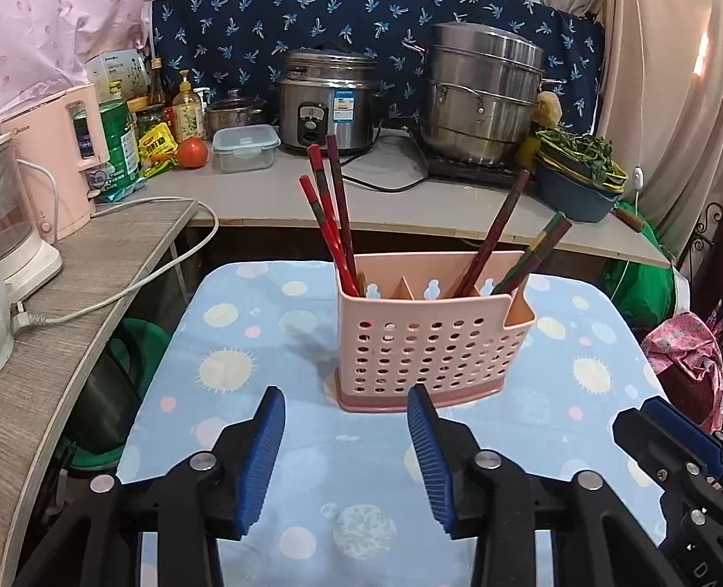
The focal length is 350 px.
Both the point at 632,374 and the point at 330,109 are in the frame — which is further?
the point at 330,109

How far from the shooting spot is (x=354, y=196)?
25.50 inches

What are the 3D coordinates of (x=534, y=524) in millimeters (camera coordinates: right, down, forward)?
(35, 46, 54)

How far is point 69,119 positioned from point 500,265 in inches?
26.32

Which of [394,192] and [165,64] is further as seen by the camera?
[165,64]

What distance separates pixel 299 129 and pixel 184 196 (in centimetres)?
31.0

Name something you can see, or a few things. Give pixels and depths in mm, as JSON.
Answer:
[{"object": "pink kettle", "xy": [56, 169], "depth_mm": 388}, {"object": "pink perforated utensil basket", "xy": [430, 348], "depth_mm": 298}, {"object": "grey counter", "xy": [401, 198], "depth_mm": 663}, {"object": "rice cooker", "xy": [329, 98], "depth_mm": 706}, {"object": "steel steamer pot", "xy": [482, 95], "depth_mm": 619}, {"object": "blue dotted cloth", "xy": [344, 532], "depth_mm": 247}]

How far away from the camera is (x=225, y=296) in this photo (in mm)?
468

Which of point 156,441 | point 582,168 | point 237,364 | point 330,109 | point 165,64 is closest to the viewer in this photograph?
point 156,441

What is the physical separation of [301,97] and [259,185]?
245mm

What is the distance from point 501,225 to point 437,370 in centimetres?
14.4

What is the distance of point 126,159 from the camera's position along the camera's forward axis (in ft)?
1.894

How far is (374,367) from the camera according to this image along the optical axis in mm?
305

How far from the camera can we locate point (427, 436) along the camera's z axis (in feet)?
0.309

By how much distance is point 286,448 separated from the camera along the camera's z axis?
0.305m

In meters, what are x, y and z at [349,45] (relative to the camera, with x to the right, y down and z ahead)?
(-0.025, -0.733, 0.857)

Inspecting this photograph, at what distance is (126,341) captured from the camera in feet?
1.759

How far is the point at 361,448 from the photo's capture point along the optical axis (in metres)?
0.312
